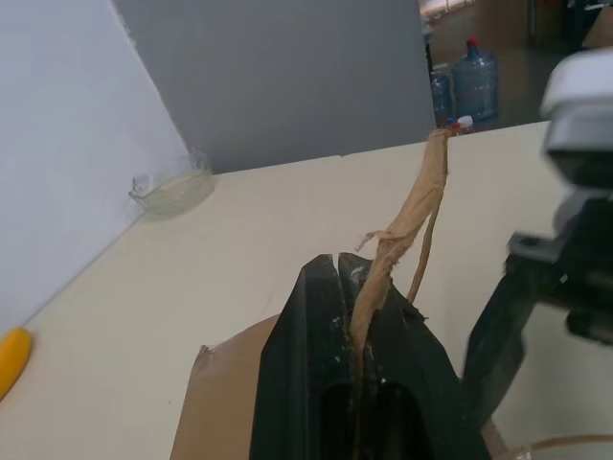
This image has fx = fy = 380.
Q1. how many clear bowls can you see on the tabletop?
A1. Just one.

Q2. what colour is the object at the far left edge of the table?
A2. Yellow-orange.

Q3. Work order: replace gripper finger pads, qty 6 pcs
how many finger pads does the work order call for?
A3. The work order calls for 6 pcs.

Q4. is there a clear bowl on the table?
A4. Yes, there is.

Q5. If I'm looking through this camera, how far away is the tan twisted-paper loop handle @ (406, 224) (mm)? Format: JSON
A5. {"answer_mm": 69}

